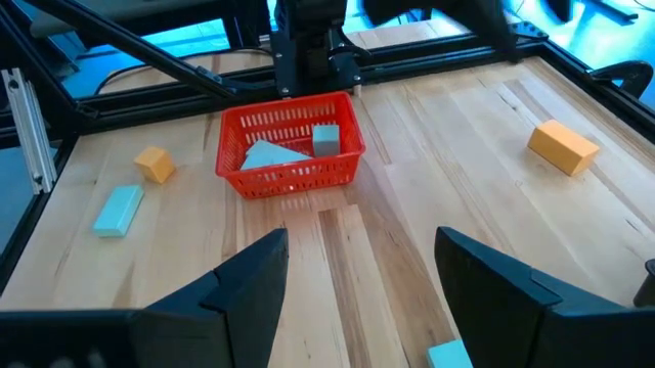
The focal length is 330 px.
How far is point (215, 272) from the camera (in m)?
0.07
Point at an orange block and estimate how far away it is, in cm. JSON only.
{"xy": [567, 149], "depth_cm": 36.8}
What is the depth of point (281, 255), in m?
0.09
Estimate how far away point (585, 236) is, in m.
0.32
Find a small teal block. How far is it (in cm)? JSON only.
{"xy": [113, 223], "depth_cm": 35.1}
